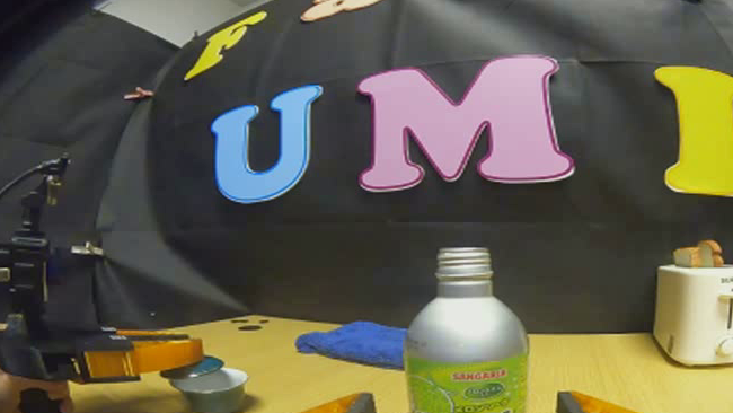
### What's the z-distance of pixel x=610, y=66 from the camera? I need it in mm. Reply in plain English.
Relative to the camera, pixel x=610, y=66 sits at a depth of 431 mm.

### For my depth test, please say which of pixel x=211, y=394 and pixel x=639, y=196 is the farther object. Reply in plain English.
Depth comparison of pixel x=211, y=394 and pixel x=639, y=196: the farther is pixel x=639, y=196.

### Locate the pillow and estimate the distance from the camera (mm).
I'd need a view that shows the pillow, and this one doesn't.

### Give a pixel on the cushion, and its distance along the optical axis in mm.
I'd need a view that shows the cushion, and this one doesn't.

